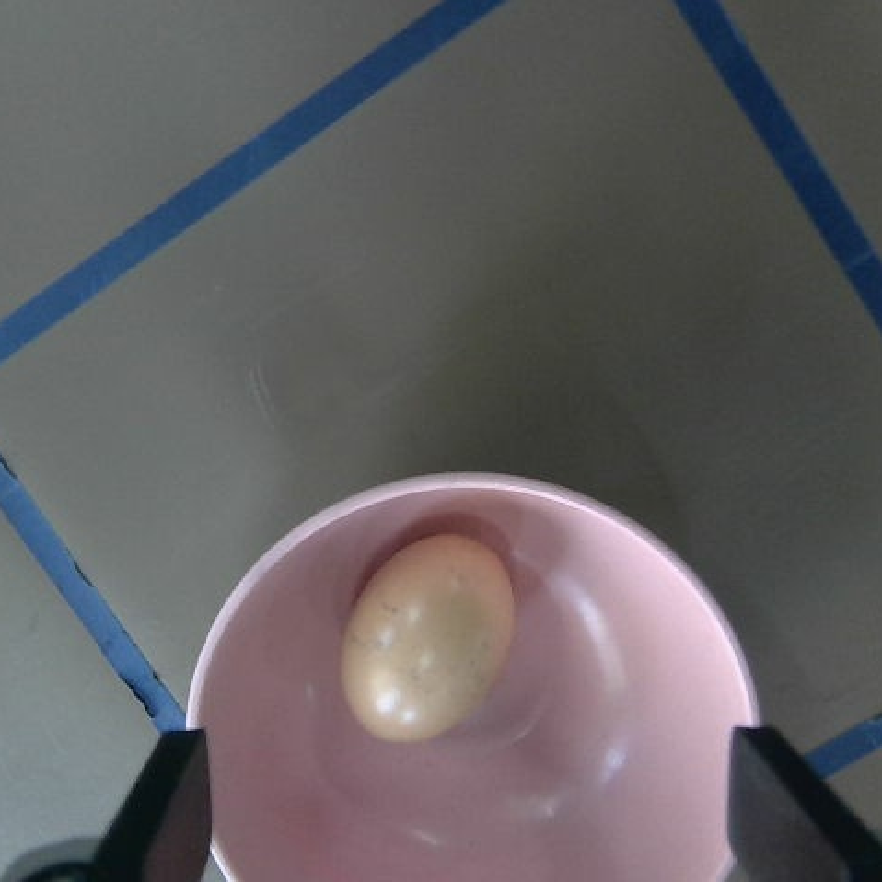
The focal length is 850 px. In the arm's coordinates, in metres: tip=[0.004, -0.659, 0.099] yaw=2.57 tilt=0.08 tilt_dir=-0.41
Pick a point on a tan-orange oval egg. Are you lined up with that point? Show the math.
Tan-orange oval egg: pixel (429, 636)
Where the gripper would land: (463, 638)
Gap right in the picture ~ -0.009 m
Gap up in the picture ~ 0.001 m
Picture right, in the arm's axes = (cos(yaw), sin(yaw)) = (cos(2.57), sin(2.57)) = (-0.841, 0.541)
Picture up, in the arm's axes = (-sin(yaw), cos(yaw)) = (-0.541, -0.841)
Move = gap right * picture right + gap up * picture up = -0.009 * (-0.841, 0.541) + 0.001 * (-0.541, -0.841) = (0.007, -0.006) m
Goal = tip + move = (0.004, -0.659) + (0.007, -0.006) = (0.011, -0.665) m
Length of the move = sqrt(0.007**2 + (-0.006)**2) = 0.009 m
Lined up (within 0.02 m)? 0.009 < 0.02, so yes
